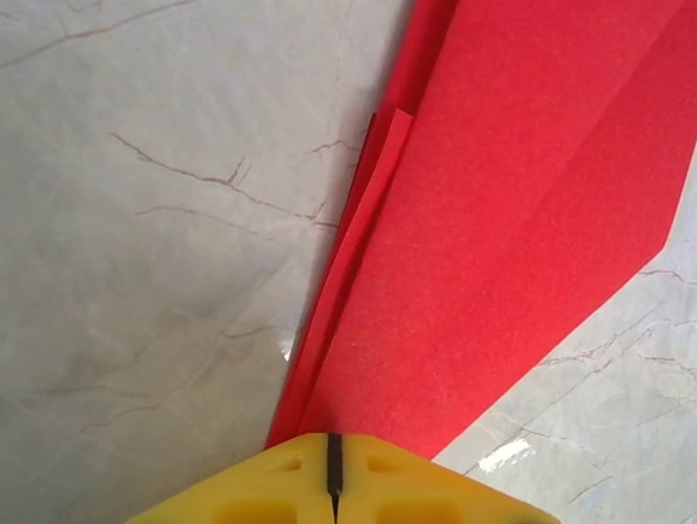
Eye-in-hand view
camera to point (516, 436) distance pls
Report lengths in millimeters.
126 millimeters
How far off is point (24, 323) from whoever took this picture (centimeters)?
6.5 centimeters
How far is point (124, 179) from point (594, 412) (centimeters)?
12.7 centimeters
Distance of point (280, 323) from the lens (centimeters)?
8.5 centimeters
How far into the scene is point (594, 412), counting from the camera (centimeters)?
14.3 centimeters
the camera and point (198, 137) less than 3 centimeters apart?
no
